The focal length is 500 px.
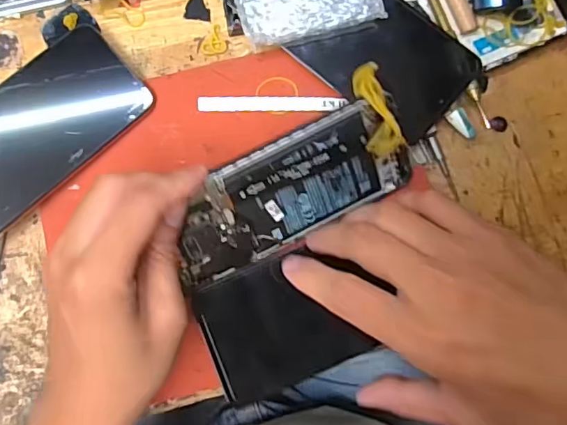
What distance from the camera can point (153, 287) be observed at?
10.44 inches

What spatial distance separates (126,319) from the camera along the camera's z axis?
244 mm

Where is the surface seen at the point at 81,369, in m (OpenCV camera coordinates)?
(-0.098, 0.073, 0.245)

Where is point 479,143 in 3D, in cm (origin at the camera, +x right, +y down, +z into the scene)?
(12.8, -5.1, 36.3)

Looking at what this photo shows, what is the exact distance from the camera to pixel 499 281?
27.1 centimetres

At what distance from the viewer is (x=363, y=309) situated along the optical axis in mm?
272

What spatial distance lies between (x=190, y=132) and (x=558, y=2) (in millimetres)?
270

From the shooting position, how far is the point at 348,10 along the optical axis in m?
0.311

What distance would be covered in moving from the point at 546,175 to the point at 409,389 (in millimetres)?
173

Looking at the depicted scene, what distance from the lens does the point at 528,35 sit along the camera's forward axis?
0.365 meters

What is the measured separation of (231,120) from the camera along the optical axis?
335 mm

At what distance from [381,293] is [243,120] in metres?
0.141

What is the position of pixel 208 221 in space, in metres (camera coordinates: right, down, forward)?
(-0.046, 0.004, 0.300)

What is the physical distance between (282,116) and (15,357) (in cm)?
23.1

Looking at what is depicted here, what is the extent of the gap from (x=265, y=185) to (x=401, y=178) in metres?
0.098

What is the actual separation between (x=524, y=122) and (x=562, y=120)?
2.5 cm

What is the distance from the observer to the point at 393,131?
29.9cm

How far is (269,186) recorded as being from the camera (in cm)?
30.1
